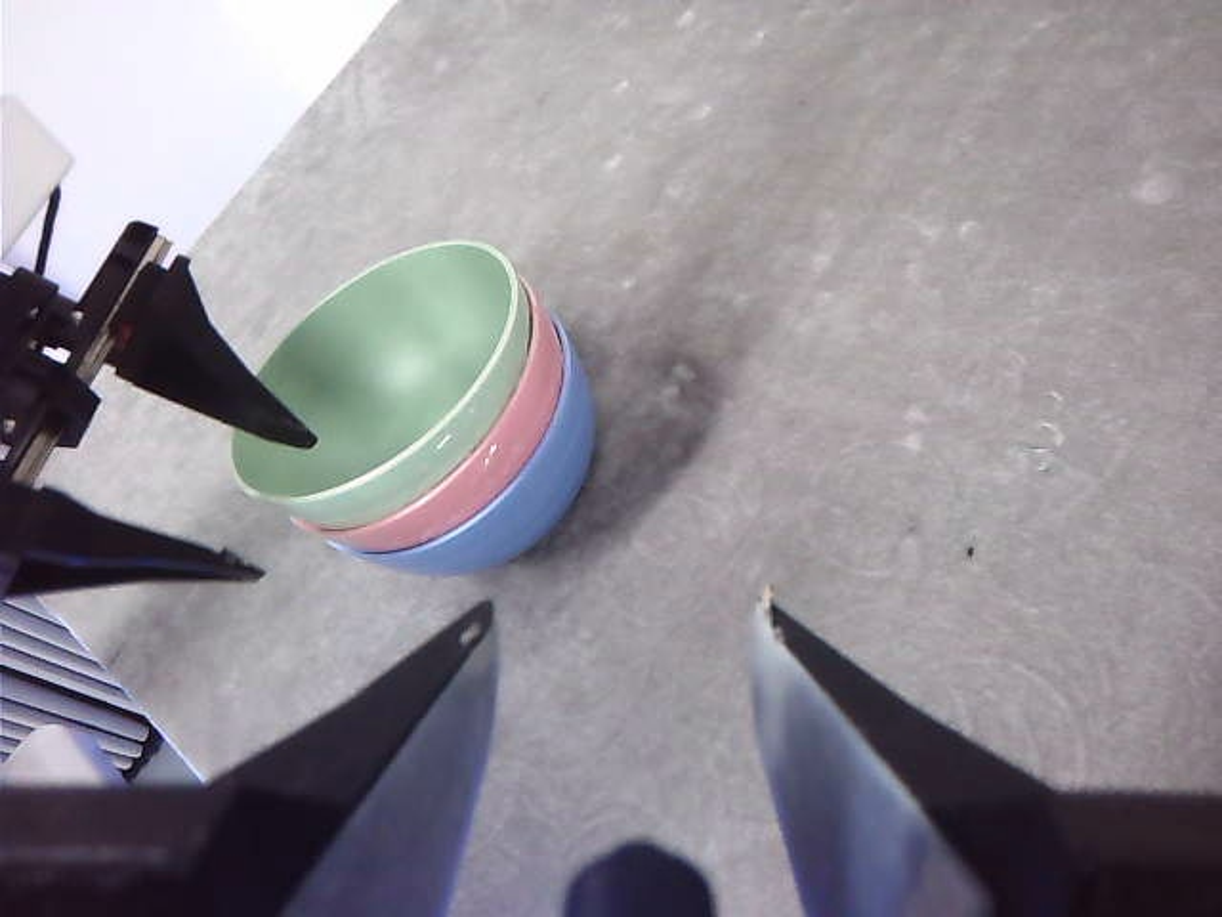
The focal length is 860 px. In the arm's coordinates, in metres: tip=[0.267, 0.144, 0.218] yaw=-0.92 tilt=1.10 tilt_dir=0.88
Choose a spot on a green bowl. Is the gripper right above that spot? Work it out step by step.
Green bowl: pixel (382, 356)
Going straight down, the gripper lands at: (877, 906)
Offset right in the image ≈ -0.193 m
Offset up in the image ≈ 0.255 m
Image right, in the arm's axes = (cos(yaw), sin(yaw)) = (cos(-0.92), sin(-0.92)) = (0.606, -0.796)
Image up, in the arm's axes = (-sin(yaw), cos(yaw)) = (0.796, 0.606)
Move = offset right * image right + offset up * image up = -0.193 * (0.606, -0.796) + 0.255 * (0.796, 0.606) = (0.086, 0.308) m
New position = tip + move = (0.267, 0.144) + (0.086, 0.308) = (0.353, 0.452) m
Length of the move = sqrt(0.086^2 + 0.308^2) = 0.320 m
Lined up (within 0.02 m)? 0.320 >= 0.02, so no
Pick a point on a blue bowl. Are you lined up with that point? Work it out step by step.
Blue bowl: pixel (527, 509)
Going straight down, the gripper lands at: (877, 906)
Offset right in the image ≈ -0.109 m
Offset up in the image ≈ 0.149 m
Image right, in the arm's axes = (cos(yaw), sin(yaw)) = (cos(-0.92), sin(-0.92)) = (0.606, -0.796)
Image up, in the arm's axes = (-sin(yaw), cos(yaw)) = (0.796, 0.606)
Move = offset right * image right + offset up * image up = -0.109 * (0.606, -0.796) + 0.149 * (0.796, 0.606) = (0.053, 0.177) m
New position = tip + move = (0.267, 0.144) + (0.053, 0.177) = (0.320, 0.321) m
Length of the move = sqrt(0.053^2 + 0.177^2) = 0.185 m
Lined up (within 0.02 m)? 0.185 >= 0.02, so no
